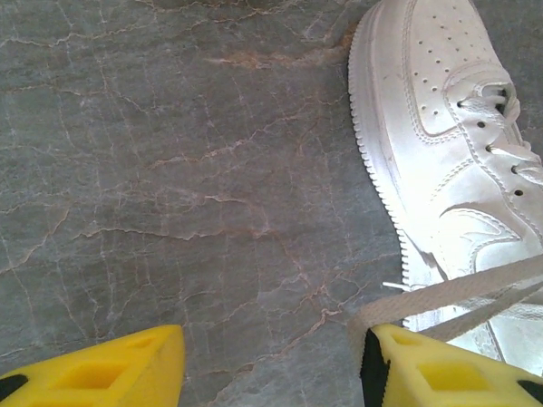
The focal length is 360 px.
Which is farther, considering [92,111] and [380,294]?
[380,294]

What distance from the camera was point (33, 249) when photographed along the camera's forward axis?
16.9 centimetres

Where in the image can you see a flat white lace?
(451, 295)

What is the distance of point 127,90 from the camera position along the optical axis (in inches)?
7.40

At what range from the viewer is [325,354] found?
8.82 inches

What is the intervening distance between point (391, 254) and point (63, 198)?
20.2 cm

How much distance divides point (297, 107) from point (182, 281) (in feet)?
0.412

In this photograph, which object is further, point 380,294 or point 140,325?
point 380,294

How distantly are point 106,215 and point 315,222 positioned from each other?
0.121 meters

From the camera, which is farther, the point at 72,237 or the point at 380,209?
the point at 380,209

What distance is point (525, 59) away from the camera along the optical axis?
0.305 m

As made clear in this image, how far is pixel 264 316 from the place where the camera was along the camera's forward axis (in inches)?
8.28

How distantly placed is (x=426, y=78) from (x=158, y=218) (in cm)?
16.5

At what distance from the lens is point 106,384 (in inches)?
2.85

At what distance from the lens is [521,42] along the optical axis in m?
0.304

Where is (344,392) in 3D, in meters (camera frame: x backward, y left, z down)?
(-0.228, -0.048, 0.123)

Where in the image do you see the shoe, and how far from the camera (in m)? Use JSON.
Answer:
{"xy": [451, 145], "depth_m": 0.188}

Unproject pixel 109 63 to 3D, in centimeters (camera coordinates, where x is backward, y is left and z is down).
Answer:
(-18.5, 8.5, -7.3)

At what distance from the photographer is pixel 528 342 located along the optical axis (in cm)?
17.0
